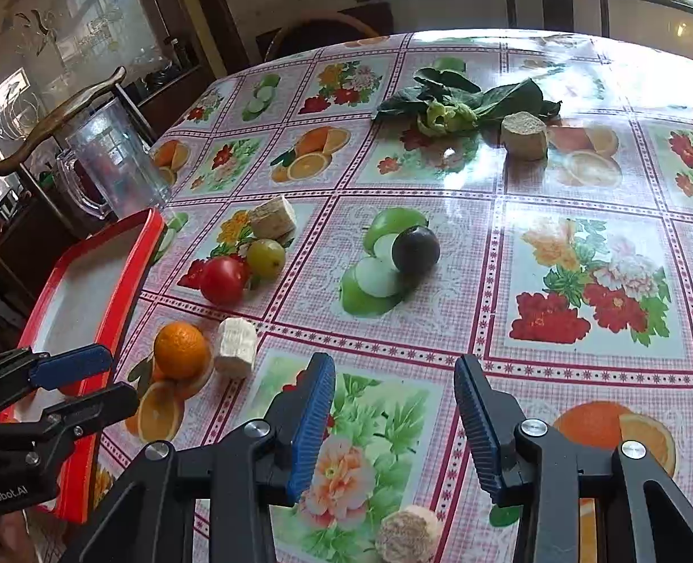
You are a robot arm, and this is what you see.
please estimate depth for point column 561, row 128
Use metres.
0.233m.

Which is closest to the camera between point column 642, row 223 and point column 276, row 9?
Point column 642, row 223.

is point column 168, row 92 behind point column 330, row 204 depth-wise
Yes.

Which is farther away in this picture, point column 438, row 7 or point column 381, row 254?
Point column 438, row 7.

how far away is point column 276, row 9 from point column 438, row 7
Use metres.
0.829m.

